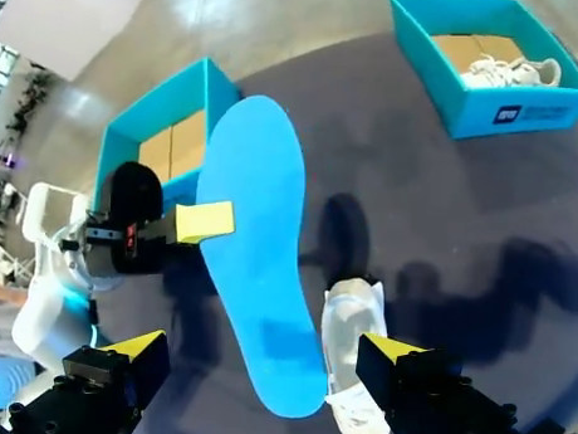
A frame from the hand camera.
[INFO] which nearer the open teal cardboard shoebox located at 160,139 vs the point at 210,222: The point at 210,222.
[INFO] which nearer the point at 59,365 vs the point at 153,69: The point at 59,365.
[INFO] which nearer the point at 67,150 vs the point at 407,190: The point at 407,190.
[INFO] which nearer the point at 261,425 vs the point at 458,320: The point at 458,320.
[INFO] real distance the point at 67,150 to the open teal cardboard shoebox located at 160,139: 144.3 inches.
